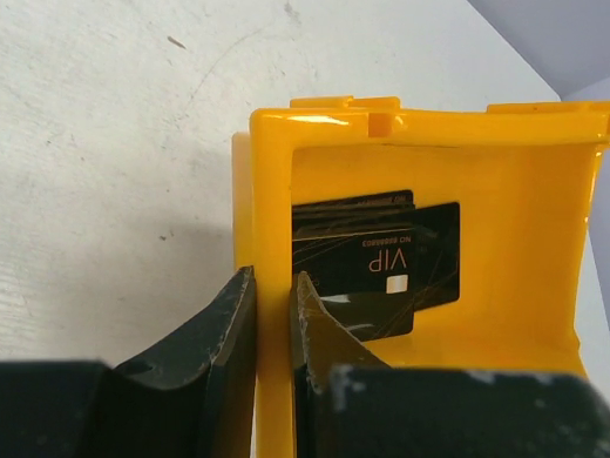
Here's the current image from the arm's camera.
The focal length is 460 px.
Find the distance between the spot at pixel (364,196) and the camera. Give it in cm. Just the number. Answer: 21.0
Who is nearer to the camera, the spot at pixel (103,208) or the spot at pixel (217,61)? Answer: spot at pixel (103,208)
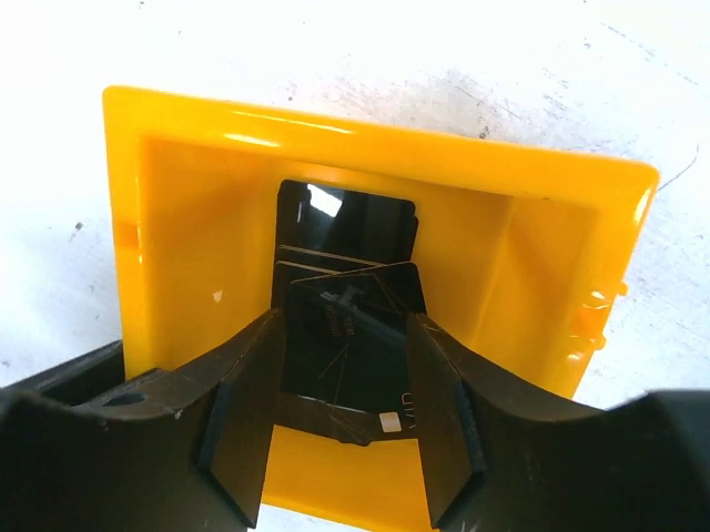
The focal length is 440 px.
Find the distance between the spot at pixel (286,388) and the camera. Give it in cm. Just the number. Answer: 17.5
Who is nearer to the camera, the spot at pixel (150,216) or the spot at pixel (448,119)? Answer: spot at pixel (150,216)
